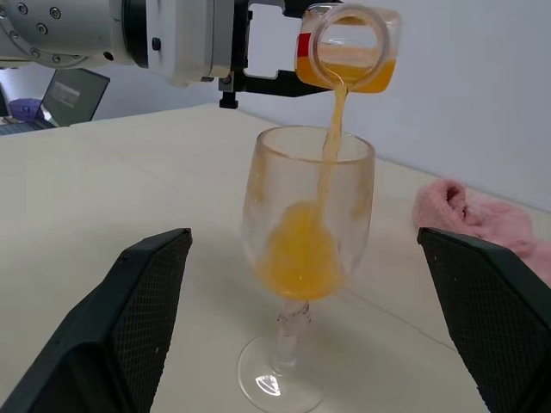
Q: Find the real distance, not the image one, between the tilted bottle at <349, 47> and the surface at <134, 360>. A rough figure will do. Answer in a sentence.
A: The surface at <134, 360> lies at a distance from the tilted bottle at <349, 47> of about 17 cm.
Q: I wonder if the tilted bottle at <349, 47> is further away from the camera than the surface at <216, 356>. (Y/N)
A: N
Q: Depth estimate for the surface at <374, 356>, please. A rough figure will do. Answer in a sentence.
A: Along the camera's viewing axis, the surface at <374, 356> is 27 cm out.
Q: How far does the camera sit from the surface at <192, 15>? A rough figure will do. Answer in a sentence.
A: Looking through the camera, the surface at <192, 15> is about 15 cm away.
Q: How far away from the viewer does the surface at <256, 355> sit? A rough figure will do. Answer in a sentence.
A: The z-distance from the camera to the surface at <256, 355> is 25 cm.
